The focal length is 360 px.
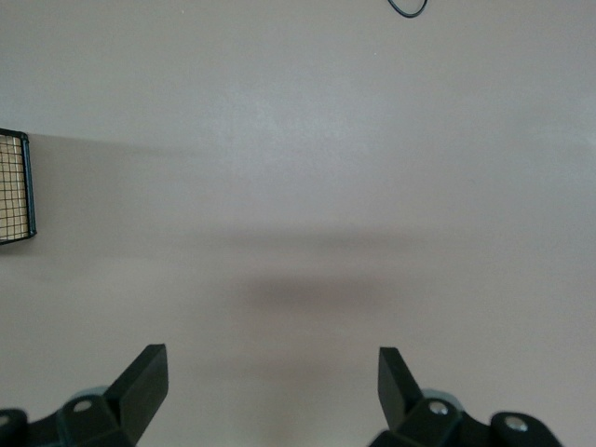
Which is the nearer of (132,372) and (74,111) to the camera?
(132,372)

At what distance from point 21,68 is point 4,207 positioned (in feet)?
0.670

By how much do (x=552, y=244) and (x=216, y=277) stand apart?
1.753 ft

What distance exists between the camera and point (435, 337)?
1.912ft

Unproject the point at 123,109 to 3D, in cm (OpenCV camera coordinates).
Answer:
(-26.3, -17.2, 53.1)

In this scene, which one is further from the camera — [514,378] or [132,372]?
[514,378]

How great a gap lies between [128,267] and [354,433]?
461mm

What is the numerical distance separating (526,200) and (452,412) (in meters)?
0.556

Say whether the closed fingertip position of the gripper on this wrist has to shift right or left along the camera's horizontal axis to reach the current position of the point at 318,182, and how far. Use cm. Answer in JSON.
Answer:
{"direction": "right", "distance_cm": 3.8}

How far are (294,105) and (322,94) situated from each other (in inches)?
1.75

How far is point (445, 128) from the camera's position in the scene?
0.540 m

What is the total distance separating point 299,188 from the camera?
549 millimetres

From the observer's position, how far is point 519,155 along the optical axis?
54.7cm

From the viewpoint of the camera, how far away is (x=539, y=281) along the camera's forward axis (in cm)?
57.3

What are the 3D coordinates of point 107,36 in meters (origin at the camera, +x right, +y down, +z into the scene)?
(-0.280, -0.273, 0.518)

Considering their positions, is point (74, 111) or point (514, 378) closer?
point (74, 111)

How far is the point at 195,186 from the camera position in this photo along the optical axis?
547 mm

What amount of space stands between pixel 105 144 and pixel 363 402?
57.9cm

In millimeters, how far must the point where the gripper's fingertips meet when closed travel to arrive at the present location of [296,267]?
402

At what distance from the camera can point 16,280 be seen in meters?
0.562

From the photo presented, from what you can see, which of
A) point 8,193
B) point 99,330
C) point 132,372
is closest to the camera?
point 132,372

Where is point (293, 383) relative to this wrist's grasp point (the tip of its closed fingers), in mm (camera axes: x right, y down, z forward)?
(0, 201, 427)

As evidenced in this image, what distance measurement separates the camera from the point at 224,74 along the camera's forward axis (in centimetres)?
52.6

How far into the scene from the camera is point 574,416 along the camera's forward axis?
605 millimetres

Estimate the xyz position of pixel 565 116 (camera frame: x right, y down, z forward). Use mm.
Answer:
(401, -164, 540)

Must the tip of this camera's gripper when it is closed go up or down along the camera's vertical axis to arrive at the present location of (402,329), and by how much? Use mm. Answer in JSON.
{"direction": "down", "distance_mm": 109}

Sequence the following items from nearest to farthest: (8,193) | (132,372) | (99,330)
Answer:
(132,372)
(8,193)
(99,330)
